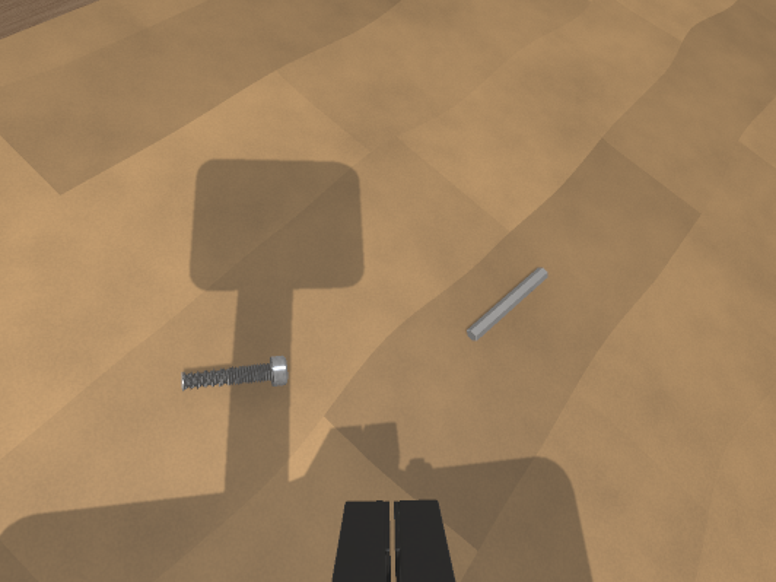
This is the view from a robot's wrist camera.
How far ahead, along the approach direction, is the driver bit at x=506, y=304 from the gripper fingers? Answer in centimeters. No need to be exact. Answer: 10
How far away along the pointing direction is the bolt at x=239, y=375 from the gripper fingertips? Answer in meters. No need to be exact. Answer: 0.06
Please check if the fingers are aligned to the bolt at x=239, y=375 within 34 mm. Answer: No
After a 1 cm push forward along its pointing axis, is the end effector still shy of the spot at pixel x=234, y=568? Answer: Yes
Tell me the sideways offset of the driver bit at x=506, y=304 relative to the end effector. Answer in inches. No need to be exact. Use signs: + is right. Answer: +2
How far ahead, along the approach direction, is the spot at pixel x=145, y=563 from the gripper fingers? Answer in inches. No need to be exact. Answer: 1
